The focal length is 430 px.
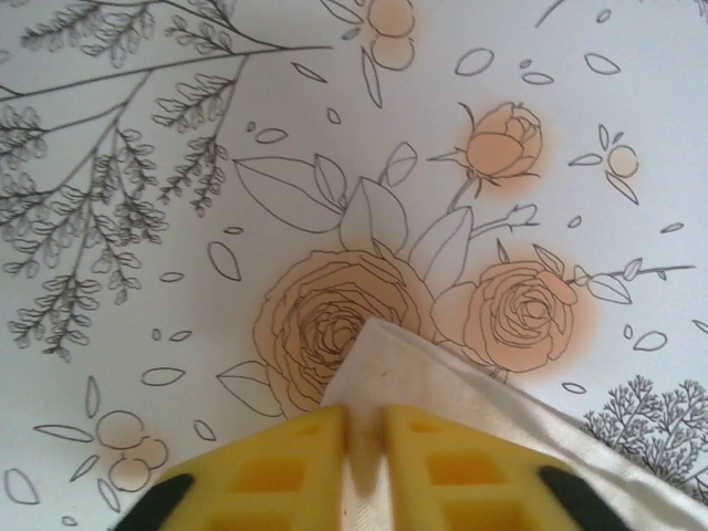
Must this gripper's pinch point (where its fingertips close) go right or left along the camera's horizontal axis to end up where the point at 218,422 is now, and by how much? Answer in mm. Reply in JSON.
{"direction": "left", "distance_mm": 32}

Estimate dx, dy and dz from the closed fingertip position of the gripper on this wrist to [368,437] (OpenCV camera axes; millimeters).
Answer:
(1, 4, 2)

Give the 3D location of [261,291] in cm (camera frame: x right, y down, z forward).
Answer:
(-2.1, 0.5, 9.3)

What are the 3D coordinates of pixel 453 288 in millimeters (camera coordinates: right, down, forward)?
(22, 5, 98)

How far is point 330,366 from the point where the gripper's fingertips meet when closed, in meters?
0.01

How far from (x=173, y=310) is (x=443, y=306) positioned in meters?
0.06

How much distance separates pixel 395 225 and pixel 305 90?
0.116 feet

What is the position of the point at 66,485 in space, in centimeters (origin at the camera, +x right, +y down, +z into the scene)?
(-6.2, 4.6, 9.0)

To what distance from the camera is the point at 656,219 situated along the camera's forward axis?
102mm

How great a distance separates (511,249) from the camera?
9.9 centimetres

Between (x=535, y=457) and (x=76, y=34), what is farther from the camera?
(x=76, y=34)

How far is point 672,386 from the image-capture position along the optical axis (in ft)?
0.34

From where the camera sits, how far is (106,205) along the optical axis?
0.09m

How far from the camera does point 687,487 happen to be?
10.5 centimetres

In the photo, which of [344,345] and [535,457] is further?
[344,345]

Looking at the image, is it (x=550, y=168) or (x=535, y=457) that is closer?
(x=535, y=457)

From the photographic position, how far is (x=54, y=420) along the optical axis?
0.294 ft

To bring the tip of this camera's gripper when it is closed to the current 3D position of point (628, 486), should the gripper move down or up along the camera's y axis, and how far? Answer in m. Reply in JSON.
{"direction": "down", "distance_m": 0.019}

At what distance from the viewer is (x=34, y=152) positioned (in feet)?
0.29

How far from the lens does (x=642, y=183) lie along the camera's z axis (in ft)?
0.33

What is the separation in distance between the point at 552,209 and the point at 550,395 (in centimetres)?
4.4

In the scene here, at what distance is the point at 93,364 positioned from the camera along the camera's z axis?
90mm

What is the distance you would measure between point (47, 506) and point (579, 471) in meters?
0.12

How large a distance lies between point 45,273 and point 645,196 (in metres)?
0.14
